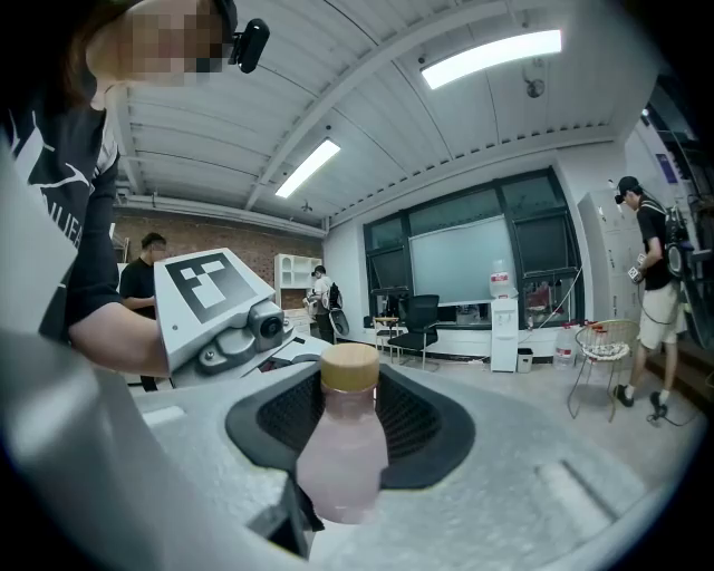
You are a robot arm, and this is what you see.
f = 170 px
Query: Which one's further back, the spot at column 431, row 166 or the spot at column 461, row 366?
Result: The spot at column 431, row 166
Query: What's the front-to-back distance from the spot at column 365, row 175 to the spot at column 276, row 278, relative to the camera?
Result: Approximately 64 centimetres
Query: Work out how far the spot at column 375, row 183 is from the camera's viewpoint.
Result: Approximately 257 centimetres
